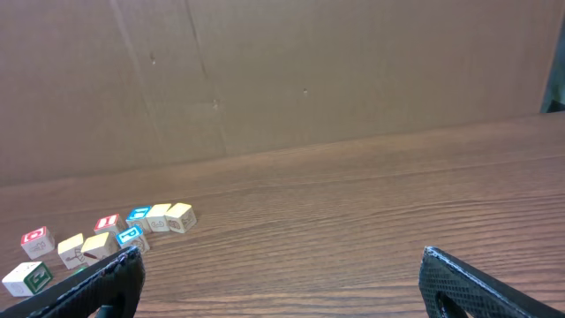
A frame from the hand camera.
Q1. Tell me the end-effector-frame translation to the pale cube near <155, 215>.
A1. 185 mm left, then 181 mm down, then 275 mm forward

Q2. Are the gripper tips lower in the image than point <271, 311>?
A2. no

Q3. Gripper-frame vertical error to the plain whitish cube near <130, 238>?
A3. 186 mm down

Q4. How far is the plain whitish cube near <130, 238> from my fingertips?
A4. 359 mm

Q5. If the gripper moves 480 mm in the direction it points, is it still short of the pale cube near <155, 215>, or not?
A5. no

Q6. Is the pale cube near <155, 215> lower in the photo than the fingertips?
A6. no

